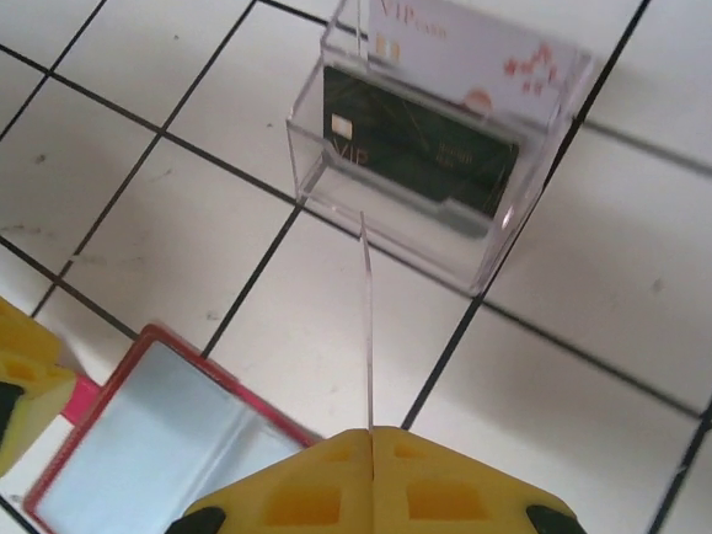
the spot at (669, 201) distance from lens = 0.21 m
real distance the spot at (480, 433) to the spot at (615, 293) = 0.08 m
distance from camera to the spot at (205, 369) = 0.23 m
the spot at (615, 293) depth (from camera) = 0.21 m
